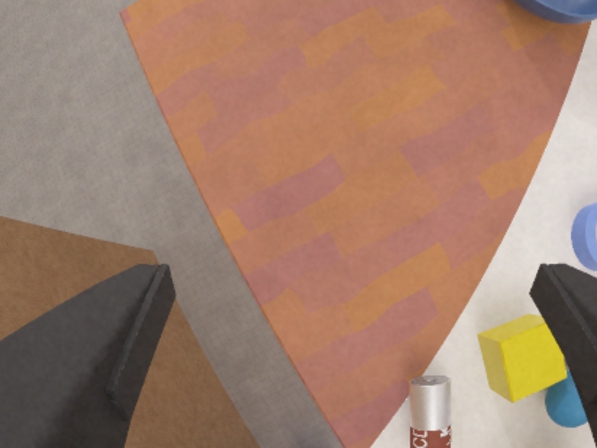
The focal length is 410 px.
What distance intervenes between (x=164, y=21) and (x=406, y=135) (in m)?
0.216

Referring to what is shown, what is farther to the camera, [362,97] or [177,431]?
[177,431]

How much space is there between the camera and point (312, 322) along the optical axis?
25.2cm

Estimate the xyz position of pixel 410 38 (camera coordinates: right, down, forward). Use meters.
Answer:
(0.084, -0.138, 0.273)

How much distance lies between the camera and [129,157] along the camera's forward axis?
1.085 m

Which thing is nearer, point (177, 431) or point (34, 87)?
point (177, 431)

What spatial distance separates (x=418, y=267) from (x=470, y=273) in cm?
3.6

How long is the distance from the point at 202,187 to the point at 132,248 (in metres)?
0.730

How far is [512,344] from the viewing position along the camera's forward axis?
0.657 feet

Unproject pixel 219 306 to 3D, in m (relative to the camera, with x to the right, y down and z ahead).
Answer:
(-0.200, 0.210, 1.004)

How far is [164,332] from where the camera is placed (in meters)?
0.841

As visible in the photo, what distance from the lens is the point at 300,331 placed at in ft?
0.825

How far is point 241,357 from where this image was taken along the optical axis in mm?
981

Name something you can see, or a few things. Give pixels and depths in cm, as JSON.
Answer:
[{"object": "block", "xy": [520, 357], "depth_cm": 19.9}, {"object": "ball", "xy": [565, 403], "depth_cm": 19.6}, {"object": "battery", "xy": [431, 416], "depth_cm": 21.2}]

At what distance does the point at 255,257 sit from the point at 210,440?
0.655 meters

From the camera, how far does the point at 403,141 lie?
263 mm

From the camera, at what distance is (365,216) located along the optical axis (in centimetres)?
25.8
